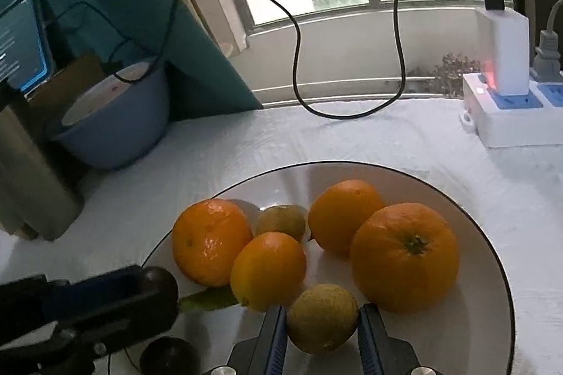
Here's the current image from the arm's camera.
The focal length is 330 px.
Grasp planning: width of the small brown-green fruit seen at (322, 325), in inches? 1.1 inches
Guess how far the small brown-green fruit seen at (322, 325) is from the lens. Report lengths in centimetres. 11.0 centimetres
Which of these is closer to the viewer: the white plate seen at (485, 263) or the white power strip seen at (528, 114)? the white plate
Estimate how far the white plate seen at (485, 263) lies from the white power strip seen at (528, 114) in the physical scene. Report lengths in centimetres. 12.5 centimetres
